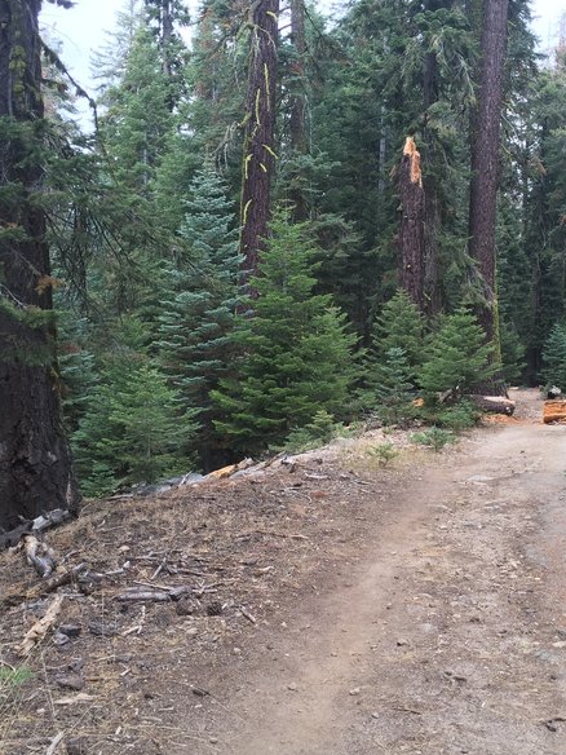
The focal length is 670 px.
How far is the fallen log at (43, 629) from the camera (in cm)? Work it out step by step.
Endpoints: (64, 598), (19, 656)
Actual span ≈ 41.8 cm
Span in the image = sqrt((64 - 19)^2 + (656 - 598)^2) = 73 px
Distance = focal length * actual span / span in the image = 670 * 41.8 / 73 = 383.6 cm
